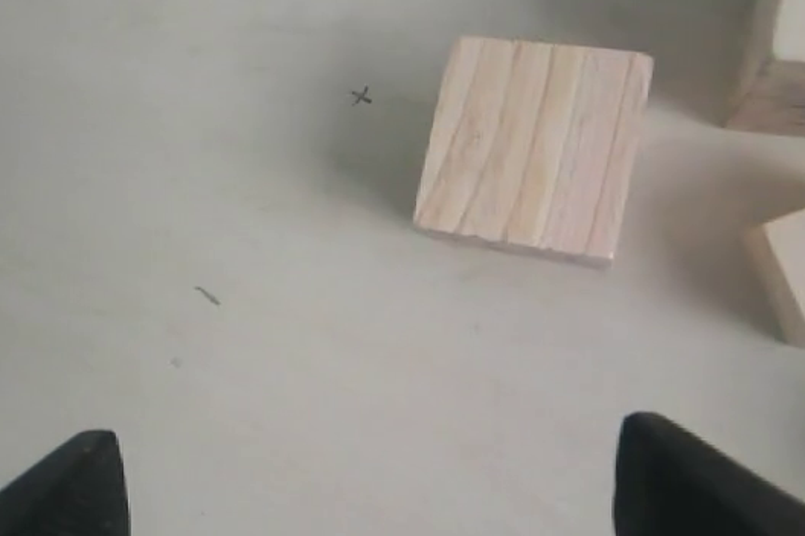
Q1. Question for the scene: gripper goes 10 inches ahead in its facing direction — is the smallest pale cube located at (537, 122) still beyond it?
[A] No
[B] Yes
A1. [A] No

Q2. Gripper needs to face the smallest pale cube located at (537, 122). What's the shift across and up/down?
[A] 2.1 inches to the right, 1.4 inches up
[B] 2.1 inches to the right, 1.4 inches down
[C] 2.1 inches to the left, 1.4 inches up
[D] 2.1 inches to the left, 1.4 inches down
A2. [A] 2.1 inches to the right, 1.4 inches up

